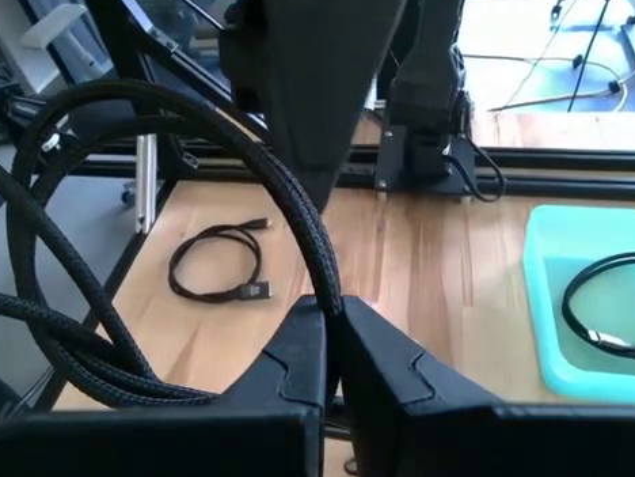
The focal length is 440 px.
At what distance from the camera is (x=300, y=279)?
0.521 meters

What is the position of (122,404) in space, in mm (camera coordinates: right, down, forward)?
(-49, 41, 107)

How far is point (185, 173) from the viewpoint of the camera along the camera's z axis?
2.133ft

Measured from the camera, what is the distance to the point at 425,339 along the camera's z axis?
0.456 metres

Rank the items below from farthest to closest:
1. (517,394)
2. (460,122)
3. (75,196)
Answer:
1. (75,196)
2. (460,122)
3. (517,394)

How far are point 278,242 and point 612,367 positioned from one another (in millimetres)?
370

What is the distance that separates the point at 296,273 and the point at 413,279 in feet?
0.443

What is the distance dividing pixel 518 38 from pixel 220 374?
2796 millimetres

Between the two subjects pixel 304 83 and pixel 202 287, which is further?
pixel 202 287

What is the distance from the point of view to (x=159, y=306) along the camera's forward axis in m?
0.510

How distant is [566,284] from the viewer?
48.2cm

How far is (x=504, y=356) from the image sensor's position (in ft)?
1.436

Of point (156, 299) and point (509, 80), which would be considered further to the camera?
point (509, 80)

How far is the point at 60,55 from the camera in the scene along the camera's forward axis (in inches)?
58.29

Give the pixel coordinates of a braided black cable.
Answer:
(97, 291)

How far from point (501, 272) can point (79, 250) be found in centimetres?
174.1

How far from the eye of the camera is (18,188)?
0.344ft

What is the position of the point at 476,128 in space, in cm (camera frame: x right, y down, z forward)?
(23.6, -16.4, 66.6)
